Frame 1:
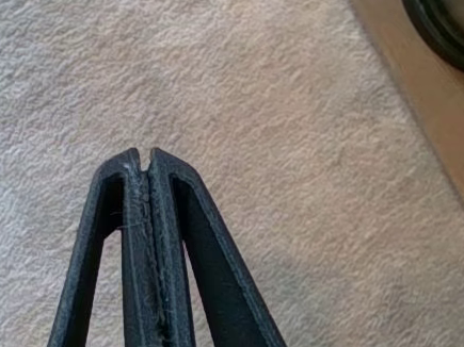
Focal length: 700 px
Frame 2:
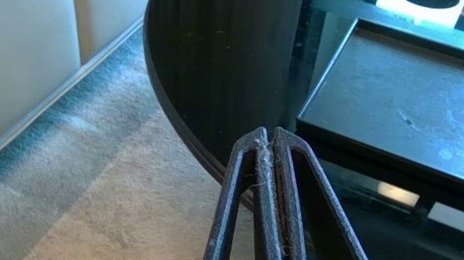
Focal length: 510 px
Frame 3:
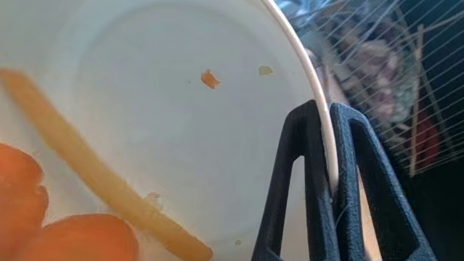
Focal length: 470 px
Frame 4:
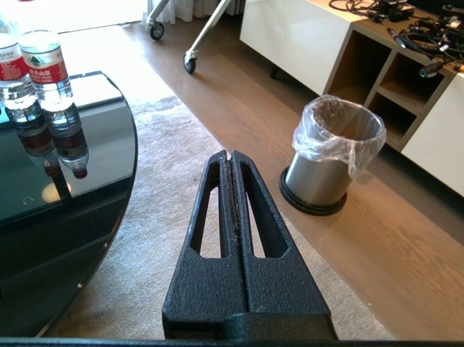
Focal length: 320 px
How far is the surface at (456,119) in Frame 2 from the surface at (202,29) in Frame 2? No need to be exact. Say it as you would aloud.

thirty-four centimetres

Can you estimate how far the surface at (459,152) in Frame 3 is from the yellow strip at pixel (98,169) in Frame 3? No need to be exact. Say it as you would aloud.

one hundred one centimetres

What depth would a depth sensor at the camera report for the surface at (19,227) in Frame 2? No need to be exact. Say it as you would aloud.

ninety-six centimetres

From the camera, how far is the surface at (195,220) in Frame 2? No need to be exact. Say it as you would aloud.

one hundred centimetres

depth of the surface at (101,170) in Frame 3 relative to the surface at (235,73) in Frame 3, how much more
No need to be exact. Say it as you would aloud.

two centimetres

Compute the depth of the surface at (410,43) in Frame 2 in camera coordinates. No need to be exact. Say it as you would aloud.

sixty-nine centimetres

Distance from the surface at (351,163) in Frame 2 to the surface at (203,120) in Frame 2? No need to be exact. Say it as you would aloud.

sixteen centimetres

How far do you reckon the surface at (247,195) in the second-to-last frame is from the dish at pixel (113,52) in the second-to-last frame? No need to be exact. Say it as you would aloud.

six centimetres

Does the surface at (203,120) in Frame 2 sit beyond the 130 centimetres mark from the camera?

no

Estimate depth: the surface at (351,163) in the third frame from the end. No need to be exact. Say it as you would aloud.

fifty-three centimetres

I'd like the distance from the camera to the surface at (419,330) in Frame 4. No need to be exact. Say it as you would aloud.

eighty-four centimetres

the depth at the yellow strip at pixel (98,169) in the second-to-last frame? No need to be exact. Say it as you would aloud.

sixteen centimetres

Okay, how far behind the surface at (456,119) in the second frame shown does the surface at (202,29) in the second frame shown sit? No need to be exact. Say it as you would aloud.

eleven centimetres

